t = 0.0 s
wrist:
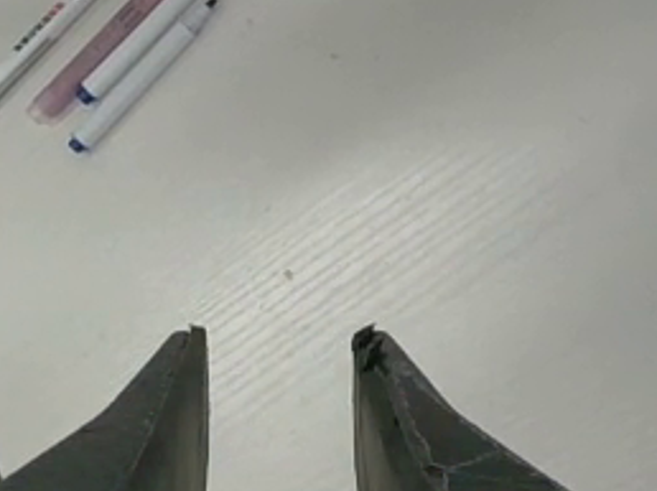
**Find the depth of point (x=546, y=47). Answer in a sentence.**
In camera coordinates, point (x=546, y=47) has a depth of 36.6 cm.

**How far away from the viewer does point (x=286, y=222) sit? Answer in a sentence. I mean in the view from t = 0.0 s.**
Measured from the camera, point (x=286, y=222) is 38.8 cm away.

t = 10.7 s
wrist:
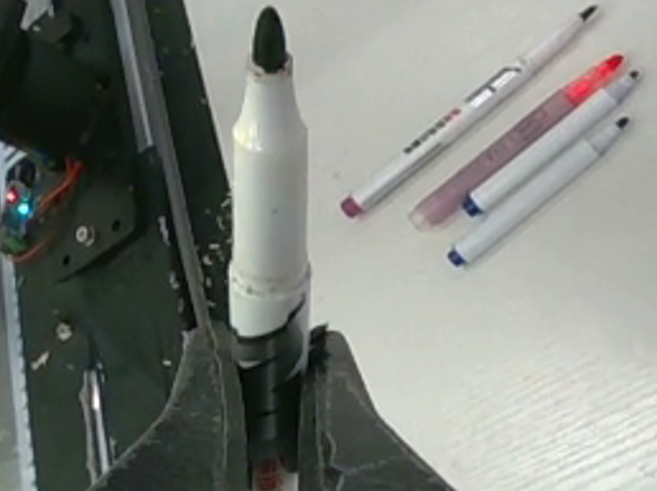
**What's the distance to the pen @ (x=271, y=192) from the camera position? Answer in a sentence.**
The z-distance from the camera to the pen @ (x=271, y=192) is 11.0 cm.

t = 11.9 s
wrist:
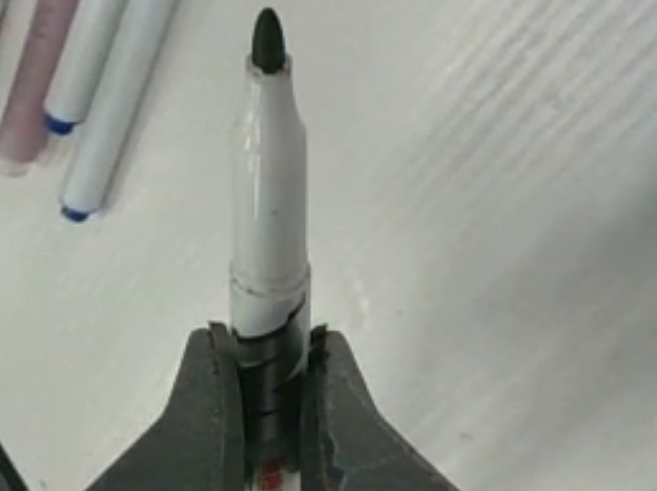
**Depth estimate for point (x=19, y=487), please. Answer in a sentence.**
From the lens, point (x=19, y=487) is about 30.9 cm away.

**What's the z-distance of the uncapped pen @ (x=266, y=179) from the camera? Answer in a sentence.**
From the viewpoint of this photo, the uncapped pen @ (x=266, y=179) is 11.0 cm away.

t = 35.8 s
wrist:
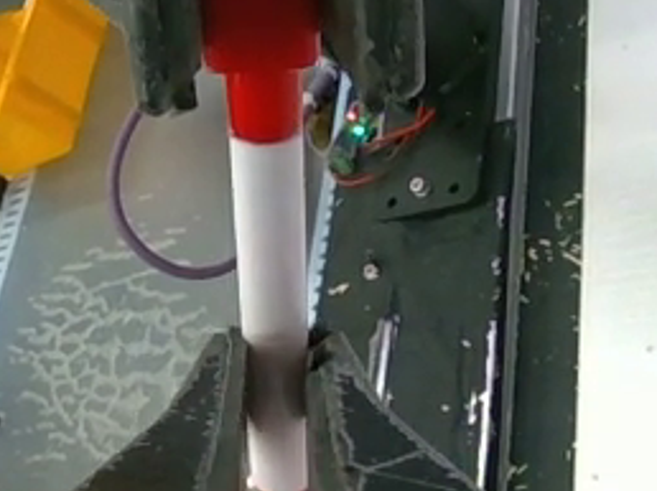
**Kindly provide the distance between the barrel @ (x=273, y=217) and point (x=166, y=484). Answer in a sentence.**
The barrel @ (x=273, y=217) and point (x=166, y=484) sit about 4.1 cm from each other.

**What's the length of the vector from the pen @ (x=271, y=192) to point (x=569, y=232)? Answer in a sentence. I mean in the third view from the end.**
The real-world distance between the pen @ (x=271, y=192) and point (x=569, y=232) is approximately 29.0 cm.

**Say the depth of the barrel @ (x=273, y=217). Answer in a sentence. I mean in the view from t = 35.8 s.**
From the lens, the barrel @ (x=273, y=217) is about 12.0 cm away.

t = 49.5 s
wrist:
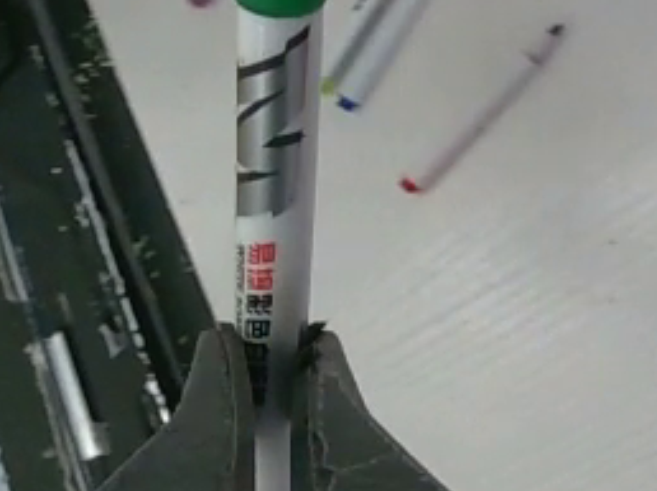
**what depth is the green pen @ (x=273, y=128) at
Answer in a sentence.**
In camera coordinates, the green pen @ (x=273, y=128) has a depth of 11.4 cm.

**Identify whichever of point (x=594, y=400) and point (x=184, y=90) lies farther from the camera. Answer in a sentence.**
Of point (x=594, y=400) and point (x=184, y=90), the more remote from the camera is point (x=184, y=90).

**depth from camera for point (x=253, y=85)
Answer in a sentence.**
From the viewpoint of this photo, point (x=253, y=85) is 11.2 cm away.

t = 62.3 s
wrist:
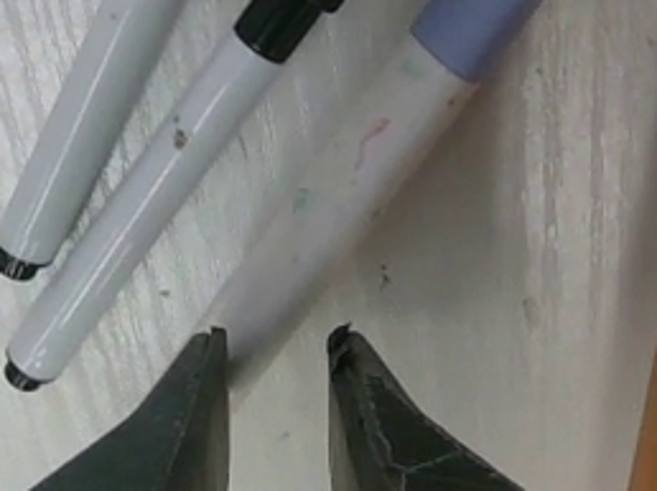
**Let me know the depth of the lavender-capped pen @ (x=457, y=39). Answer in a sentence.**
Along the camera's viewing axis, the lavender-capped pen @ (x=457, y=39) is 13.5 cm out.

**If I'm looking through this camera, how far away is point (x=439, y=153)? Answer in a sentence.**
The range from the camera to point (x=439, y=153) is 15.0 cm.

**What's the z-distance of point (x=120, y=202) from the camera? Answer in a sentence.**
Point (x=120, y=202) is at a depth of 14.9 cm.

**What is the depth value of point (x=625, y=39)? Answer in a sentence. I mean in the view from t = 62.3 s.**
Measured from the camera, point (x=625, y=39) is 14.1 cm away.

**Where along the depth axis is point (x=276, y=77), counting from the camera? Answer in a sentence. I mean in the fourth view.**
Point (x=276, y=77) is at a depth of 10.8 cm.

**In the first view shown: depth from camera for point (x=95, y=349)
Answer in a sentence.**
The depth at point (x=95, y=349) is 40.6 cm.

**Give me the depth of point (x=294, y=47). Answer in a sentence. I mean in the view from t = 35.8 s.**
The camera's distance to point (x=294, y=47) comes out to 10.3 cm.

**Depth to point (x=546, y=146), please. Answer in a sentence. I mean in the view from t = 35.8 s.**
The depth at point (x=546, y=146) is 52.5 cm.

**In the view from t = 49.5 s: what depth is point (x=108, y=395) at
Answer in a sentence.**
The camera's distance to point (x=108, y=395) comes out to 48.8 cm.

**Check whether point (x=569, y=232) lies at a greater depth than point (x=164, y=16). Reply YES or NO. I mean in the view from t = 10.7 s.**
NO.

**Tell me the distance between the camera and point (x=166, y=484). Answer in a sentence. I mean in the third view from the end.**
Point (x=166, y=484) is at a depth of 8.8 cm.

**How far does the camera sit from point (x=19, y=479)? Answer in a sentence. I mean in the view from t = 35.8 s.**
In camera coordinates, point (x=19, y=479) has a depth of 67.7 cm.

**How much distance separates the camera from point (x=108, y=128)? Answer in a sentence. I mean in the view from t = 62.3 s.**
The camera is separated from point (x=108, y=128) by 14.4 cm.

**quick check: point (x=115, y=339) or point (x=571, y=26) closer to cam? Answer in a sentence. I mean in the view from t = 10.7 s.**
Out of point (x=115, y=339) and point (x=571, y=26), closest to the camera is point (x=571, y=26).

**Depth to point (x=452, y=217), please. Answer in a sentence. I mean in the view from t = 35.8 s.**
The estimated depth of point (x=452, y=217) from the camera is 52.9 cm.

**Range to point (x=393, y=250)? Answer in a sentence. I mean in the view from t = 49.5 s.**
The range from the camera to point (x=393, y=250) is 41.1 cm.

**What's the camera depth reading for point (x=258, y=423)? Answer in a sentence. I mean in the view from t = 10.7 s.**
From the lens, point (x=258, y=423) is about 11.6 cm away.

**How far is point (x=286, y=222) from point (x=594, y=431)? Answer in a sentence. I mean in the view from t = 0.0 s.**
The direct distance between point (x=286, y=222) and point (x=594, y=431) works out to 13.7 cm.

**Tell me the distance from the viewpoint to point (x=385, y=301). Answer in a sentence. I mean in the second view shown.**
The camera's distance to point (x=385, y=301) comes out to 42.4 cm.

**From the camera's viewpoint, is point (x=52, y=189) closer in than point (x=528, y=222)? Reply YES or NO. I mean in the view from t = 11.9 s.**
NO.

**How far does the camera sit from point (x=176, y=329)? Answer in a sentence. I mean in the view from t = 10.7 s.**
In camera coordinates, point (x=176, y=329) has a depth of 49.0 cm.

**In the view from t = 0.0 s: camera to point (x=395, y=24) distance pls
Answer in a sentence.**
Point (x=395, y=24) has a depth from the camera of 38.6 cm.

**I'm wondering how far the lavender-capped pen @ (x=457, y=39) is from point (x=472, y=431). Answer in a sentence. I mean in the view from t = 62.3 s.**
The segment joining point (x=472, y=431) and the lavender-capped pen @ (x=457, y=39) has a length of 7.0 cm.

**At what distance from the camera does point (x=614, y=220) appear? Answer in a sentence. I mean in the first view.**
The depth of point (x=614, y=220) is 34.9 cm.

